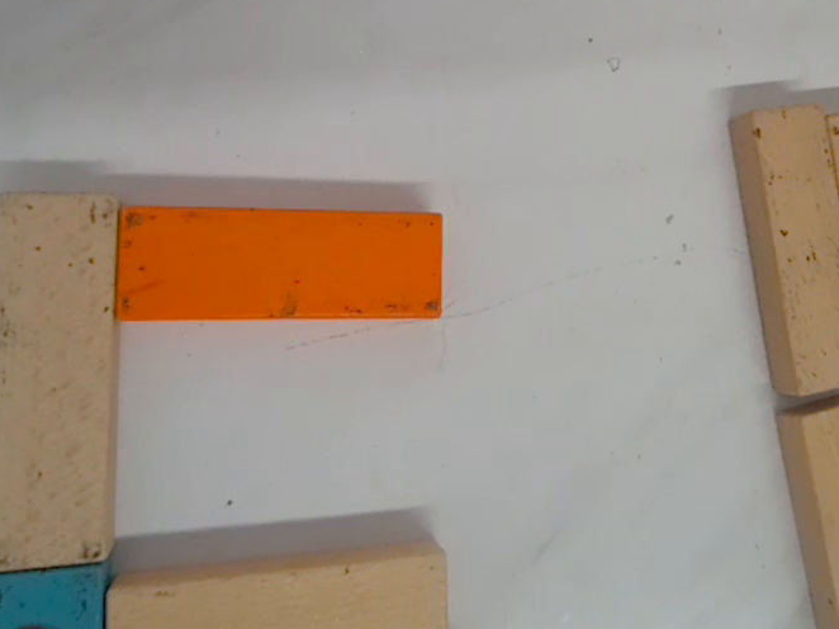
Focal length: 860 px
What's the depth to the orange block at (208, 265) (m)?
0.234 m
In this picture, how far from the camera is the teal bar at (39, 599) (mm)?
213 mm
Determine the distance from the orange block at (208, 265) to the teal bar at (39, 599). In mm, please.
87 mm
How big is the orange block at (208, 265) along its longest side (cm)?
8.8 cm
